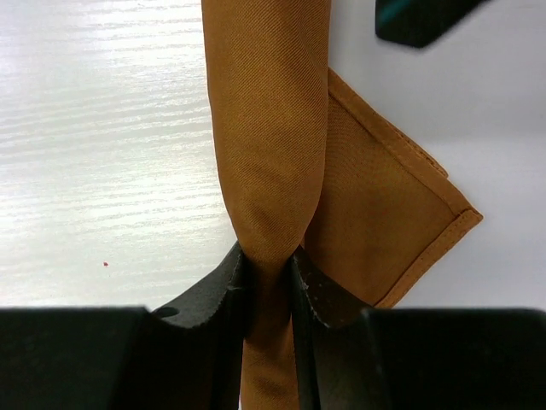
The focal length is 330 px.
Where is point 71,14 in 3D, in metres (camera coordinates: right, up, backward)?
(-0.082, 0.078, -0.136)

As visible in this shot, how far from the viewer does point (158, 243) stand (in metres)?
0.16

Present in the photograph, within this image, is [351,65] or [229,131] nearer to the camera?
[229,131]

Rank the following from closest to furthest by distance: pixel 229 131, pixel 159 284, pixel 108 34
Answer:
pixel 229 131 → pixel 108 34 → pixel 159 284

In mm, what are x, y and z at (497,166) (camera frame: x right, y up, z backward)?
(102, 17, -149)

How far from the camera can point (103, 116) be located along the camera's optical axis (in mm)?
144

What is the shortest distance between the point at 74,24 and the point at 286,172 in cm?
10.9

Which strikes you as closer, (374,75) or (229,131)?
(229,131)

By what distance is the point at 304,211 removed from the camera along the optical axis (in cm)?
12.1

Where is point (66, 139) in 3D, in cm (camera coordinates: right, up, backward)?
(-9.1, 2.9, -14.7)

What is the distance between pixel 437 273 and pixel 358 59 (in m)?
0.11

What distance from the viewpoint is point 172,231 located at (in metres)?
0.16

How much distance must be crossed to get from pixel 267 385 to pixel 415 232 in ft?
0.31

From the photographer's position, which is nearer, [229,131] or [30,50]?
[229,131]

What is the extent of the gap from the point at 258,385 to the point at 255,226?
6.9 centimetres

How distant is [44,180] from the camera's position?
0.15 m

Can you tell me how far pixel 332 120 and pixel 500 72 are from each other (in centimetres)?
7.4

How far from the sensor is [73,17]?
13.6cm

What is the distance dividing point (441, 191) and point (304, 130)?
77 mm

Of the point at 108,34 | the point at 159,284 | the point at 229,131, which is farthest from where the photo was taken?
the point at 159,284

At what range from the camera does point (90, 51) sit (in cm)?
13.9

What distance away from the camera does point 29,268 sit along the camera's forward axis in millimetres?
160

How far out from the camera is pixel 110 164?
149 millimetres
